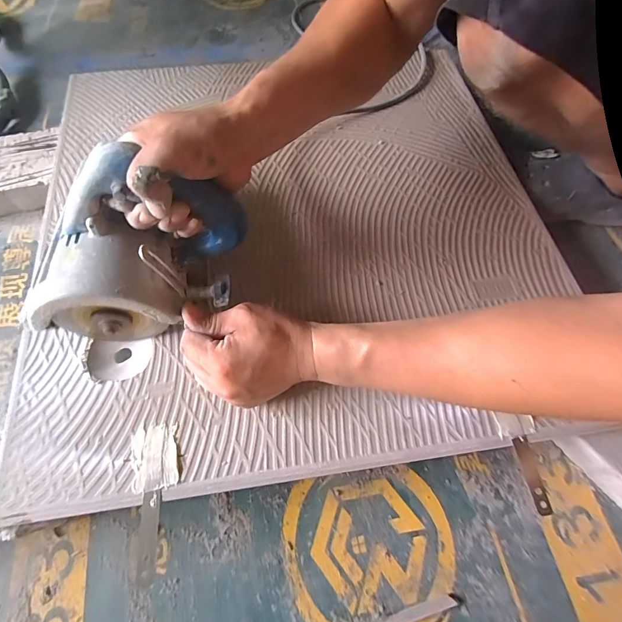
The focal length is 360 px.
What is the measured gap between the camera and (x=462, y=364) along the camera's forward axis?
269 millimetres

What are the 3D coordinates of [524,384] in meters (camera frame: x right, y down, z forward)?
(0.133, 0.044, 0.249)

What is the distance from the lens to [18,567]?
12.91 inches

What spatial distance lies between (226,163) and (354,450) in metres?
0.27

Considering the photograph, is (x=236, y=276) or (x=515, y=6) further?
(x=236, y=276)

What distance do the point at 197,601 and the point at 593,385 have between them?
355 millimetres

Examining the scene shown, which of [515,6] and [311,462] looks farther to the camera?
[311,462]

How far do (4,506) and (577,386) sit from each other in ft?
1.41

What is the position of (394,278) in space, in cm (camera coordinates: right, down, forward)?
(9.2, -3.9, 41.6)

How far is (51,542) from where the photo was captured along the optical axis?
13.32 inches

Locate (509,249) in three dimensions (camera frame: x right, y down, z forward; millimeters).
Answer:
(229, -75, 443)

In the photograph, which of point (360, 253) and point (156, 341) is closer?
point (156, 341)

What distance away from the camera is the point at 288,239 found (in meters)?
0.42

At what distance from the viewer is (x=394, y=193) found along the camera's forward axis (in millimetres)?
462

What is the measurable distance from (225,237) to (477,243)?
0.985ft

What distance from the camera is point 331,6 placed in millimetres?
311

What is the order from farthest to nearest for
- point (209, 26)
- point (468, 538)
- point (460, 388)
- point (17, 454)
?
point (209, 26) > point (468, 538) > point (17, 454) > point (460, 388)

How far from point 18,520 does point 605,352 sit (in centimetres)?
44.1

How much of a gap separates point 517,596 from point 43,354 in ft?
1.62

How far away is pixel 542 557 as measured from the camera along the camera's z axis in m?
0.39

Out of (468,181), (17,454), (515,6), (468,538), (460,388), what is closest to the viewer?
(515,6)

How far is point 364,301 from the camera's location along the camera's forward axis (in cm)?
40.2

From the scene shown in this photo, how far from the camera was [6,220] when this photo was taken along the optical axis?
44.7cm
